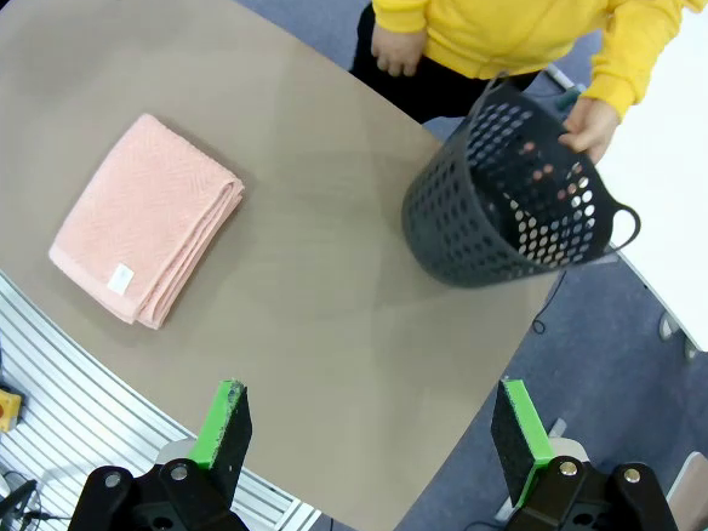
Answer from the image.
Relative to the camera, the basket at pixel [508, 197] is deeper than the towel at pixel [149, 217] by 0.126 m.
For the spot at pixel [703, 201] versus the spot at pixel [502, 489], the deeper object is the spot at pixel [502, 489].
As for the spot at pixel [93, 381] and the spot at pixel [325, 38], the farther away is the spot at pixel [325, 38].
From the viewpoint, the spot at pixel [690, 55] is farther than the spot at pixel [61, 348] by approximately 0.180 m.
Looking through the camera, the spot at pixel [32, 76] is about 0.580 m away.
